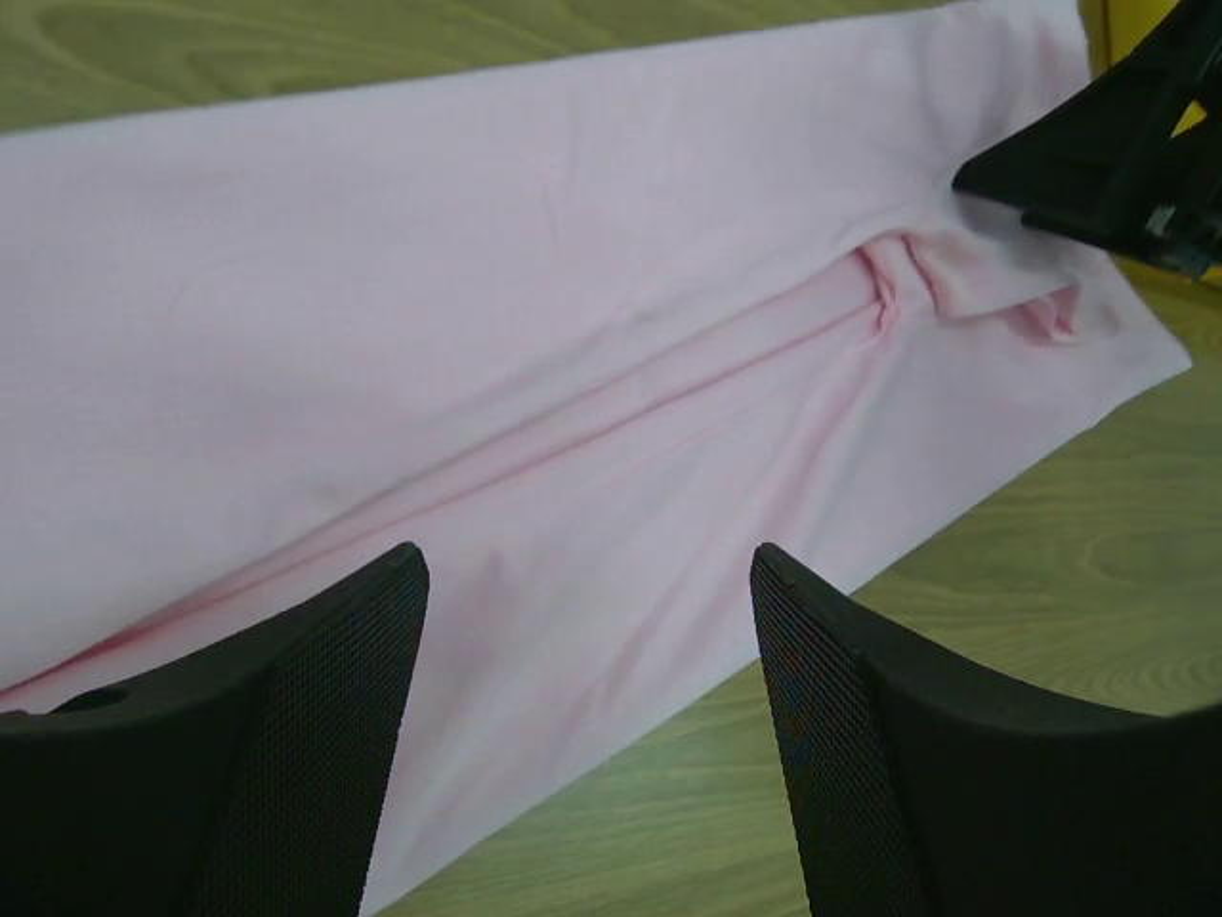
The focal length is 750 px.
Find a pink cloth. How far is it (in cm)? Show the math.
Pixel: (587, 325)
Edges: (529, 68), (623, 746)
Size in pixels = √((623 - 529)² + (746 - 68)²) = 684 px
Physical size ≈ 24.2 cm
Depth = focal length · physical size / size in pixels = 750 · 24.2 / 684 = 26.5 cm
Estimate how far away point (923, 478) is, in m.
0.345
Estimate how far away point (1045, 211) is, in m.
0.314
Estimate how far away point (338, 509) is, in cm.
22.1
